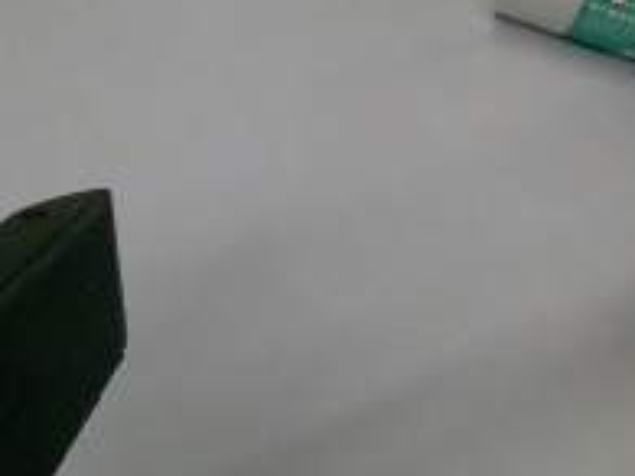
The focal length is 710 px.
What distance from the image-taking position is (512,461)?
0.171 m

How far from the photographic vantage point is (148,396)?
167 millimetres

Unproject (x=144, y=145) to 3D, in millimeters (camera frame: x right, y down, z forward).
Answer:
(-47, -26, 201)

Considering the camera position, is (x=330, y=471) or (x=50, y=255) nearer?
(x=50, y=255)

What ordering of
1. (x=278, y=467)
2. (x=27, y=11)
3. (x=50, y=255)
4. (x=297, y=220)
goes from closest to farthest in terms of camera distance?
1. (x=50, y=255)
2. (x=278, y=467)
3. (x=297, y=220)
4. (x=27, y=11)

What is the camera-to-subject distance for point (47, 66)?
0.209 metres

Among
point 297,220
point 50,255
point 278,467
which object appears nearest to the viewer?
point 50,255

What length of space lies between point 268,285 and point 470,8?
13.6 centimetres

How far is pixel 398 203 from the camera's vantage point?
0.204 meters

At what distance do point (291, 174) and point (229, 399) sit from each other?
67 mm

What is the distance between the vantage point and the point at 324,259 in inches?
7.51

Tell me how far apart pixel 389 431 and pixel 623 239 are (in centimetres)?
9.8

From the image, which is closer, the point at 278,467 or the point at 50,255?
the point at 50,255

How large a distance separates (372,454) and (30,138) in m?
0.122

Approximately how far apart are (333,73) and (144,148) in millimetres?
65

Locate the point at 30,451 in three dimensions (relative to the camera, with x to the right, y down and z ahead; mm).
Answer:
(-30, 23, 79)

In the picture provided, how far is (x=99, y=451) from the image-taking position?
6.25 inches

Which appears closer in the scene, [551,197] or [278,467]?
[278,467]

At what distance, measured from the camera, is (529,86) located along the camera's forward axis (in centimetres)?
23.6

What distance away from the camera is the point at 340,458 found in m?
0.165

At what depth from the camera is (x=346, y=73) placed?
22.6 centimetres

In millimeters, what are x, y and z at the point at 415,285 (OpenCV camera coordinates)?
(27, 13, 191)

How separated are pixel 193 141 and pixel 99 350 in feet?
0.389
